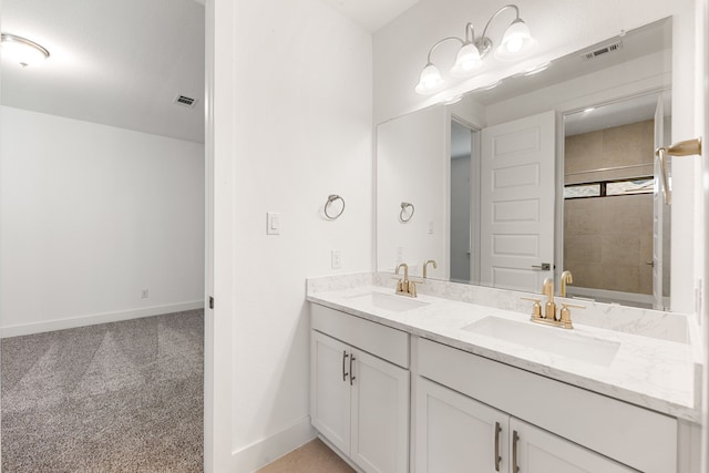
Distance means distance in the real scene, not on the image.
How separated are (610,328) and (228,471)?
1788 millimetres

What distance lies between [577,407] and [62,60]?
150 inches

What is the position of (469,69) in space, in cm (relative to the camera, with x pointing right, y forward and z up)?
(57, 159, 83)

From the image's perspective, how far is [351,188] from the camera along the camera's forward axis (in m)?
2.06

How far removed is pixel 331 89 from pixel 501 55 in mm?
957

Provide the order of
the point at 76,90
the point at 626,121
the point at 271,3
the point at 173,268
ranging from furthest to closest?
the point at 173,268 → the point at 76,90 → the point at 271,3 → the point at 626,121

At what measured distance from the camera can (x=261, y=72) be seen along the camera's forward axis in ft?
5.46

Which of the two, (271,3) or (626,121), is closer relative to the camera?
(626,121)

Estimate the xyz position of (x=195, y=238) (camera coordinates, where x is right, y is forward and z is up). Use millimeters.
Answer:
(-2402, 4824, -33)

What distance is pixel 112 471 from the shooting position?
1574mm

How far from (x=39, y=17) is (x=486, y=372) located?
3157 mm

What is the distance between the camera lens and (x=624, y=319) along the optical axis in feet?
3.95

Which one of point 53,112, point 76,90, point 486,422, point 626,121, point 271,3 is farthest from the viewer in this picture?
point 53,112

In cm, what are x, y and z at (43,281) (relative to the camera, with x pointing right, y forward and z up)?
(-360, 370, -53)

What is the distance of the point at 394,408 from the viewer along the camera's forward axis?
1338 millimetres

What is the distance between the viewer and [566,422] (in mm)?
871

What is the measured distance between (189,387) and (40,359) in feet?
5.57

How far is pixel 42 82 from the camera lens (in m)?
2.90

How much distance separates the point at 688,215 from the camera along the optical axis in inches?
42.0

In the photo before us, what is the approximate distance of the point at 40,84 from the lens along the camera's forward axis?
2.94m

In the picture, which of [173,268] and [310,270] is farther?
[173,268]

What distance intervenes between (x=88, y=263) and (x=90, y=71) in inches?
94.1

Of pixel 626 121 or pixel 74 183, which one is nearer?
pixel 626 121
